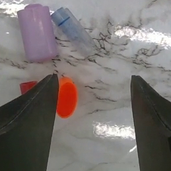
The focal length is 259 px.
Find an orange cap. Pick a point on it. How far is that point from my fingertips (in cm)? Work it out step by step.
Where the fingertips would meet: pixel (94, 82), depth ≈ 14.9 cm
Orange cap: pixel (67, 95), depth ≈ 18.8 cm
Forward = object depth - fingertip depth = 18.8 - 14.9 = 3.9 cm
Right of the fingertips ≈ -2.2 cm
Down from the fingertips ≈ 1.5 cm
Straight-line distance = sqrt(forward^2 + right^2 + down^2) = sqrt(3.9^2 + (-2.2)^2 + 1.5^2) = 4.7 cm
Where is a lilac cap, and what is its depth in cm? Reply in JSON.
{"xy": [37, 31], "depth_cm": 19.0}
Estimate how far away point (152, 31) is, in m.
0.229
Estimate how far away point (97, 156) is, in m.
0.218
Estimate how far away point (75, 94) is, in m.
0.192
